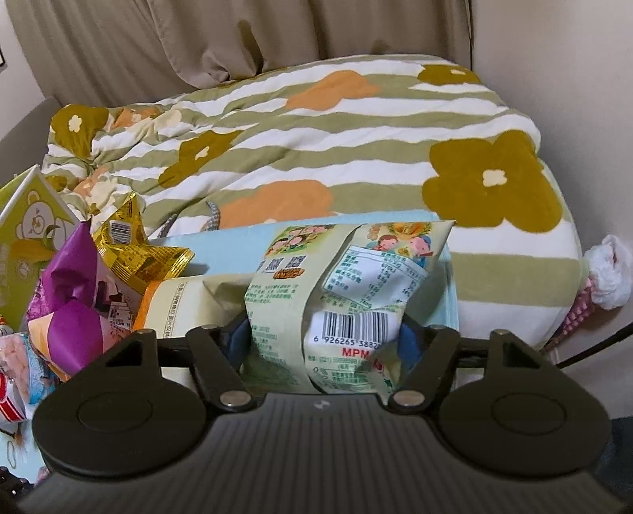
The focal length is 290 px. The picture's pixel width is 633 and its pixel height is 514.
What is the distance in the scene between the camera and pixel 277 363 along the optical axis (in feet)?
0.36

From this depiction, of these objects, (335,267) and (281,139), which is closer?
(335,267)

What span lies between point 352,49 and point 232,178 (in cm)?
86.2

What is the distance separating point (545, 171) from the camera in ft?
1.42

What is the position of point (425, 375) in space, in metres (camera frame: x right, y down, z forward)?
(0.026, 0.032, 0.066)

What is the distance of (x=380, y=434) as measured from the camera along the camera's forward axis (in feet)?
0.15

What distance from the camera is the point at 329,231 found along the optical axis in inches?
5.17

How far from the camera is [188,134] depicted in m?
0.81

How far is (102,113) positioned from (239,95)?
620mm

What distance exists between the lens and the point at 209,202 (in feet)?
1.86

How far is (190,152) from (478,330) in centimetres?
78.9

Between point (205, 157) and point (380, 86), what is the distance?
50.7 centimetres

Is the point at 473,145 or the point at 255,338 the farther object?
the point at 473,145

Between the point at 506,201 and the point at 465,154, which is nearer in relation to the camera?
the point at 506,201

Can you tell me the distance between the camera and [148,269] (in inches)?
7.60

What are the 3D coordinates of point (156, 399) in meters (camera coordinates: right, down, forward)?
(-0.036, 0.033, 0.051)

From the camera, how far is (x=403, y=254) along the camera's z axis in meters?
0.12

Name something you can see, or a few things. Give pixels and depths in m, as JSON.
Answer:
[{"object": "pale green snack bag", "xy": [340, 301], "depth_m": 0.112}, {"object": "striped flower blanket", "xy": [317, 138], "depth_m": 0.636}]
